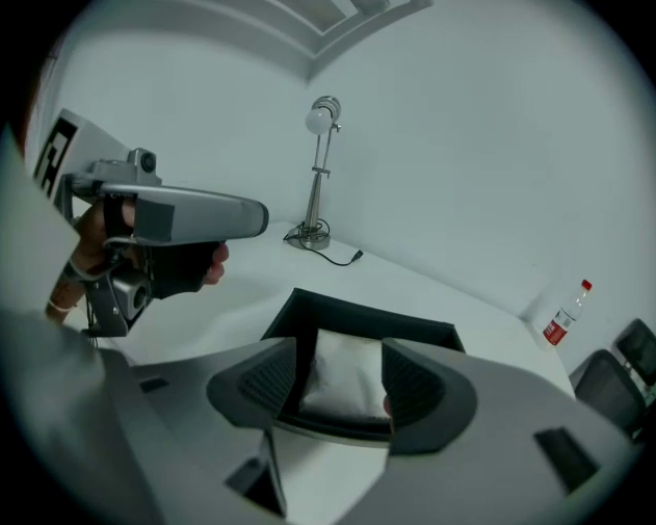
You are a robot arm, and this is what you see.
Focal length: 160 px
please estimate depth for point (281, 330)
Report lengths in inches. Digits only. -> 5.6
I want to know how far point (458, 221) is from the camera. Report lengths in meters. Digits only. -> 0.373
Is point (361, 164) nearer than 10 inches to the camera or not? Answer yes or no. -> no
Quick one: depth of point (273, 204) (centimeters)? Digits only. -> 68.2
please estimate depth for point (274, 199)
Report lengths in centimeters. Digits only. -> 67.5
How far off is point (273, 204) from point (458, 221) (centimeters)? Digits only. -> 72.1
